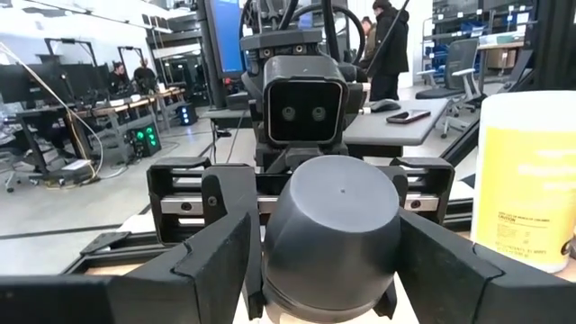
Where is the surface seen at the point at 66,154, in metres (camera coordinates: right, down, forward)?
(-3.002, -0.141, 3.862)

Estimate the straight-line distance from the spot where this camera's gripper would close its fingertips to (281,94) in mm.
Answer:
86

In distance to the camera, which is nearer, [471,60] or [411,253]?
[411,253]

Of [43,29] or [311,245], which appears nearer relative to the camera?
[311,245]

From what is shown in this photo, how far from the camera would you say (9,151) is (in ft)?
11.55

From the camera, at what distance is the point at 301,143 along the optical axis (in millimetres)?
192

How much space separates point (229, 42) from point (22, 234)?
2.82 metres

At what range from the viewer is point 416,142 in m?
0.72

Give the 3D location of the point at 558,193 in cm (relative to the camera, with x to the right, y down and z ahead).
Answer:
(29.5, 3.1, 31.7)

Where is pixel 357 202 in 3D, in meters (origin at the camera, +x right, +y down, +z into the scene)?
(0.020, 0.011, 0.087)

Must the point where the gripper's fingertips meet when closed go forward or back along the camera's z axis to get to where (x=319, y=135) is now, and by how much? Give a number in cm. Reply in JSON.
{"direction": "forward", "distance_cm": 8.2}

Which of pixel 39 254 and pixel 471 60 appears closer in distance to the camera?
pixel 39 254

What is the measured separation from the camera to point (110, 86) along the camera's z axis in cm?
455.1

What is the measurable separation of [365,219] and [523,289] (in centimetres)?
3.8

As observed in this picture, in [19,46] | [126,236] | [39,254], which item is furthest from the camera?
[19,46]

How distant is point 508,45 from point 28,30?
21.821 feet

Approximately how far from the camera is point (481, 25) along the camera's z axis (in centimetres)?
486.6

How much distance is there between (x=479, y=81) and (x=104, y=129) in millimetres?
4953

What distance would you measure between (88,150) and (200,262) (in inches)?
185.45

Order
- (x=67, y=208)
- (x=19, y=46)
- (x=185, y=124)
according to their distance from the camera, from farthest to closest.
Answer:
(x=185, y=124)
(x=19, y=46)
(x=67, y=208)

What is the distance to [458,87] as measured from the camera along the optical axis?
3.48 m

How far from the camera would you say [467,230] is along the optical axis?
1.494ft

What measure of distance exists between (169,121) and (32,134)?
2.10m

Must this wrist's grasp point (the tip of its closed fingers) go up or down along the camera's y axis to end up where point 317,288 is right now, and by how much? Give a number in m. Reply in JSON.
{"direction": "down", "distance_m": 0.017}

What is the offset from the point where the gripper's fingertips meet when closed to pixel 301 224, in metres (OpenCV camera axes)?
(-0.007, -0.002, -0.027)

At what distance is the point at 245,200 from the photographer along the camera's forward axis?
0.15 meters

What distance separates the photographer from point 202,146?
4.27m
